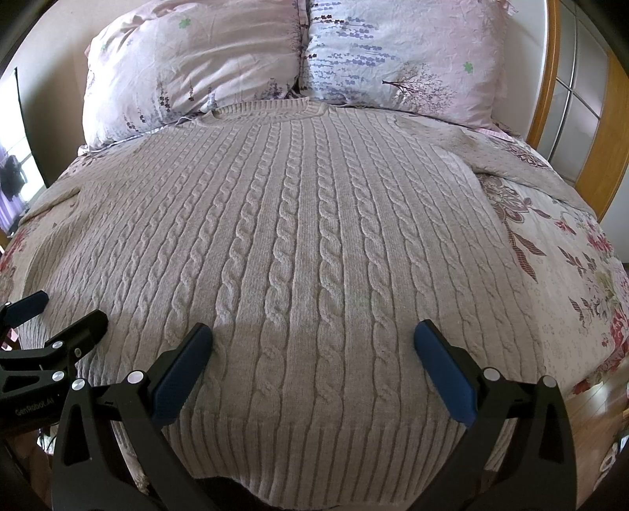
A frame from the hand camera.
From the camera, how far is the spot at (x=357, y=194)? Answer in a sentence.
It's 18.5cm away.
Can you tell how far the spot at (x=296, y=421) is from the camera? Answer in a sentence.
Its depth is about 8.7cm.
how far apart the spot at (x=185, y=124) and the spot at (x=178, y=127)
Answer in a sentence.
I'd say 1.8cm.
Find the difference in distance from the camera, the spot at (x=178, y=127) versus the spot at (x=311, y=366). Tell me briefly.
22.8cm behind.
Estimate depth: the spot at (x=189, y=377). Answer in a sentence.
Its depth is about 8.0cm.
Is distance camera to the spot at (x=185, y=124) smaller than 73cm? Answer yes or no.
yes
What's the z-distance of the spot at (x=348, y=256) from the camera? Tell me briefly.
About 14.4cm from the camera.
